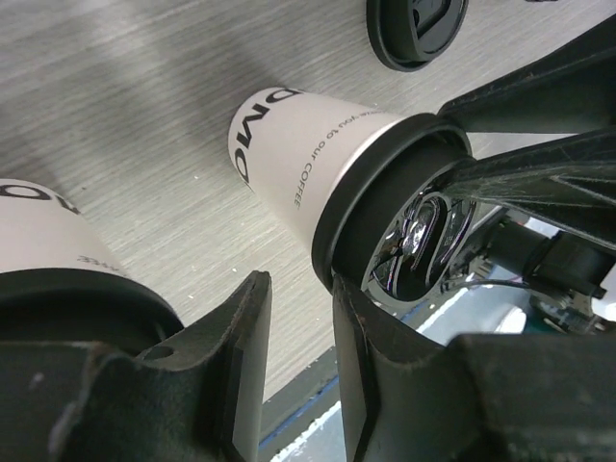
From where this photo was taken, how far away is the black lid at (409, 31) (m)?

About 0.237 metres.

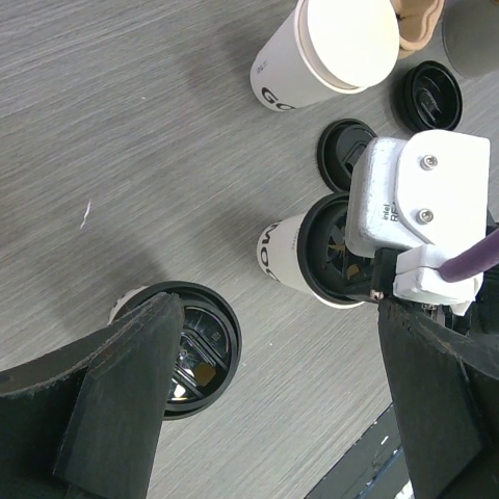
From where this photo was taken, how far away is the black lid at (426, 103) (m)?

About 0.498 metres.

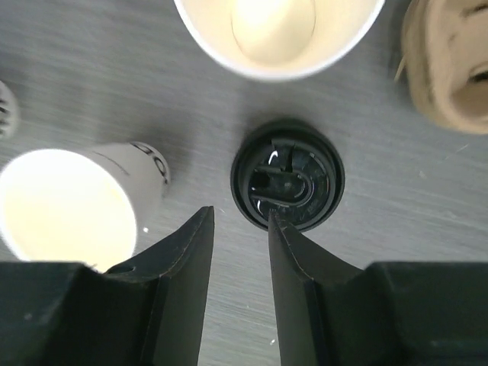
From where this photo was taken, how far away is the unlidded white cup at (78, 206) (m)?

About 0.173 metres.

